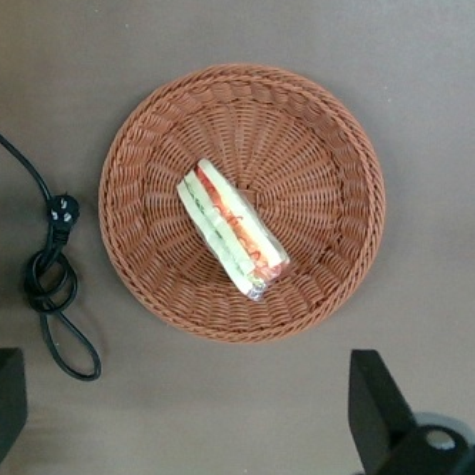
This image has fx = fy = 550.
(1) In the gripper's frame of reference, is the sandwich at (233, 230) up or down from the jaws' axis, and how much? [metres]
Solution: 0.057 metres down
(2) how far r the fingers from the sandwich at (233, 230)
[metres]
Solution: 0.369 metres
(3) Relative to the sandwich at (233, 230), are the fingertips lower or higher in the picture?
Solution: lower
